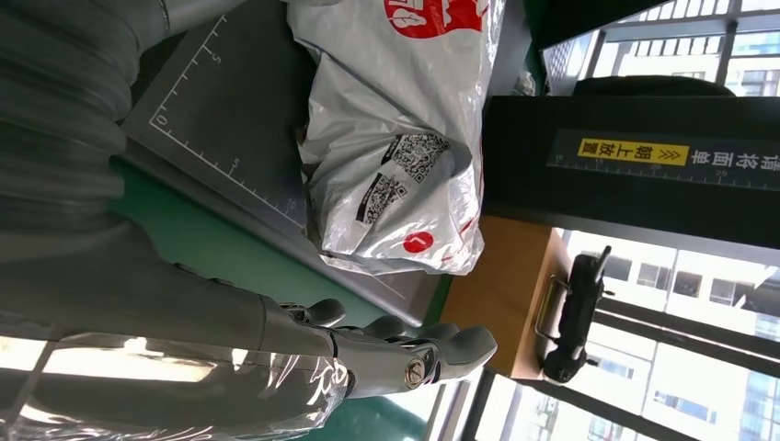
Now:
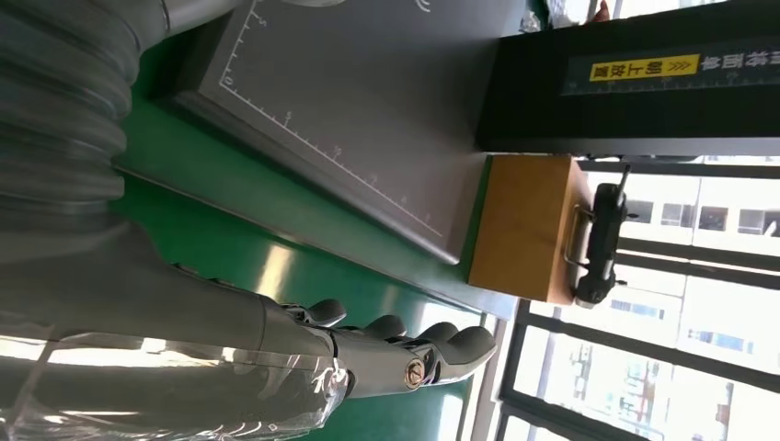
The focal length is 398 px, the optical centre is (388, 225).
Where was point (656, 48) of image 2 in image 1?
[648, 132]
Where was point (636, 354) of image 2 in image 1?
[601, 417]
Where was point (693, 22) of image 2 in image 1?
[687, 113]
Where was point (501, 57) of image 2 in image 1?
[491, 117]
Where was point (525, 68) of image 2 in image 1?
[514, 131]
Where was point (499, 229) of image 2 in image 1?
[471, 290]
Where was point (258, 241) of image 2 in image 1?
hidden
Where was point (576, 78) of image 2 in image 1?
[563, 150]
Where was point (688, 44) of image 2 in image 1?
[681, 134]
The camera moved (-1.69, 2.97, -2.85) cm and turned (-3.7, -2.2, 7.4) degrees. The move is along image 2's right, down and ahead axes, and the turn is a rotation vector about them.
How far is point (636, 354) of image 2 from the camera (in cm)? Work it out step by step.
Match in image 1: (601, 417)
Lens distortion: small
Without the rotation = (601, 417) rotated by (3.7, 2.2, -7.4) degrees = (637, 361)
Parallax in y = 361 − 354 = 7 px, too small to triangulate
Estimated depth ≈ 245.1 cm
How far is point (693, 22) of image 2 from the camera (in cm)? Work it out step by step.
Match in image 1: (687, 113)
Lens distortion: small
Without the rotation = (687, 113) rotated by (3.7, 2.2, -7.4) degrees = (700, 40)
Parallax in y = 40 − 22 = 18 px
Pixels from centre = 40 − 225 = -185 px
Depth = (focal length × move down − pixels from centre × move ahead) / parallax = (398 × 2.97 − (-185) × (-2.85)) / 18 = (1182.06 − 527.25) / 18 = 654.81 / 18 = 36.4 cm
